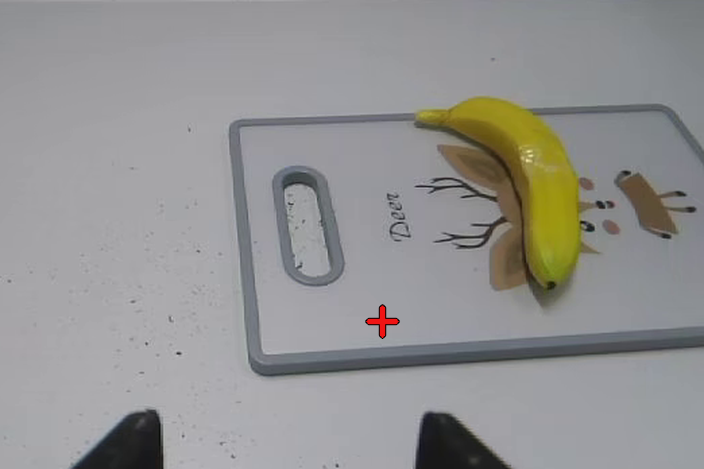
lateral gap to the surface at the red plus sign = right by 6 cm
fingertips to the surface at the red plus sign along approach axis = 27 cm
